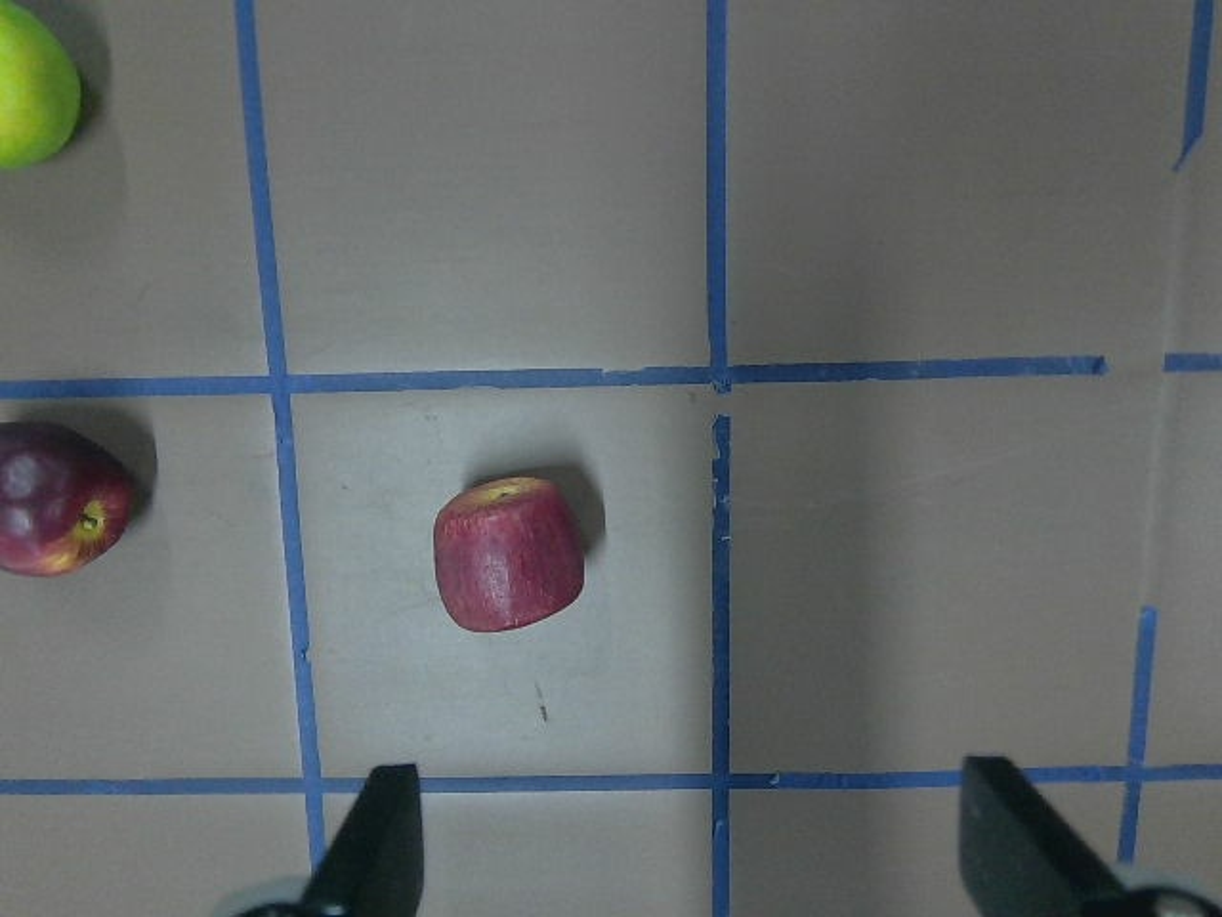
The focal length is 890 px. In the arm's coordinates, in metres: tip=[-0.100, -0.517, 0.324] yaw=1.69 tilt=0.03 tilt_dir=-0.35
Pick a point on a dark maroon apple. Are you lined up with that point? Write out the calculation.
Dark maroon apple: at (506, 535)
Where the gripper would land: (650, 484)
Offset right in the picture: about -0.070 m
Offset up in the picture: about -0.012 m
Picture right, in the arm's axes = (cos(yaw), sin(yaw)) = (cos(1.69), sin(1.69)) = (-0.119, 0.993)
Picture up, in the arm's axes = (-sin(yaw), cos(yaw)) = (-0.993, -0.119)
Move = offset right * picture right + offset up * picture up = -0.070 * (-0.119, 0.993) + (-0.012) * (-0.993, -0.119) = (0.020, -0.068) m
Target = tip + move = (-0.100, -0.517) + (0.020, -0.068) = (-0.080, -0.585) m
Length of the move = sqrt(0.020^2 + (-0.068)^2) = 0.071 m
Lined up (within 0.02 m)? 0.071 >= 0.02, so no
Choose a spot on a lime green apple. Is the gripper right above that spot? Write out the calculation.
Lime green apple: at (41, 85)
Where the gripper would land: (650, 484)
Offset right in the picture: about -0.285 m
Offset up in the picture: about 0.203 m
Picture right, in the arm's axes = (cos(yaw), sin(yaw)) = (cos(1.69), sin(1.69)) = (-0.119, 0.993)
Picture up, in the arm's axes = (-sin(yaw), cos(yaw)) = (-0.993, -0.119)
Move = offset right * picture right + offset up * picture up = -0.285 * (-0.119, 0.993) + 0.203 * (-0.993, -0.119) = (-0.168, -0.307) m
Target = tip + move = (-0.100, -0.517) + (-0.168, -0.307) = (-0.268, -0.824) m
Length of the move = sqrt((-0.168)^2 + (-0.307)^2) = 0.350 m
Lined up (within 0.02 m)? 0.350 >= 0.02, so no
